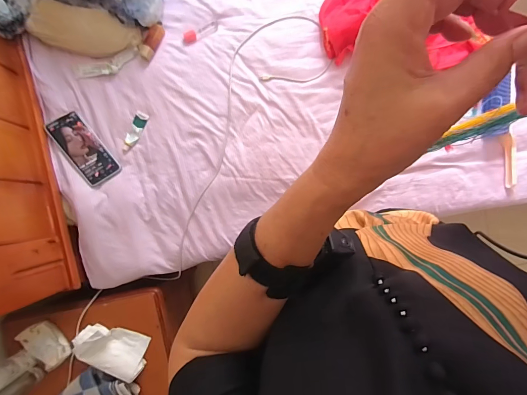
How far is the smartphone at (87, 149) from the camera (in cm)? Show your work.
Edge pixels: (56, 118), (107, 180)
Actual size across the view ≈ 18.0 cm
Apparent size = √((107 − 56)² + (180 − 118)²) = 80 px
Focal length ≈ 310 px
Depth = focal length × actual size / apparent size = 310 × 18.0 / 80 = 69.8 cm
